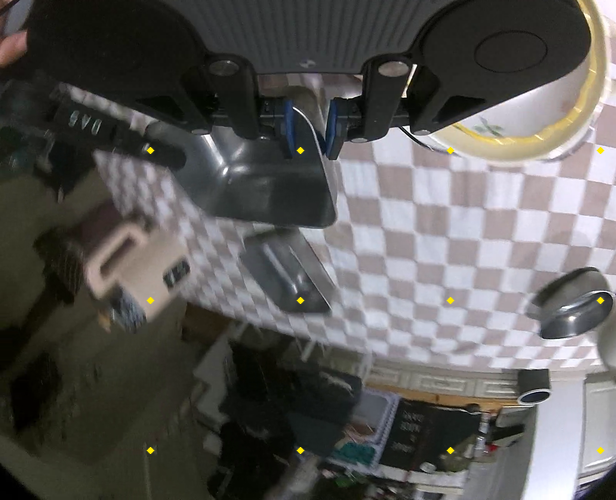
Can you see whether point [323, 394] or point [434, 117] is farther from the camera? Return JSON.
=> {"value": "point [323, 394]"}
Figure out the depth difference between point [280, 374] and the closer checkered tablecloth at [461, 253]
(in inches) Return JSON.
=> {"value_in": 49.4}
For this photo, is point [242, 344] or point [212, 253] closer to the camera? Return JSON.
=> {"value": "point [212, 253]"}
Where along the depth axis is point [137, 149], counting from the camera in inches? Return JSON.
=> {"value_in": 5.3}
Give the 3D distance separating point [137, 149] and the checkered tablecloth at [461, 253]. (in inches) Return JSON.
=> {"value_in": 12.3}
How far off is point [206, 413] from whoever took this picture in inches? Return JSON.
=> {"value_in": 64.4}
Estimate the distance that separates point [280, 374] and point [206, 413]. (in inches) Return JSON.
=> {"value_in": 29.3}
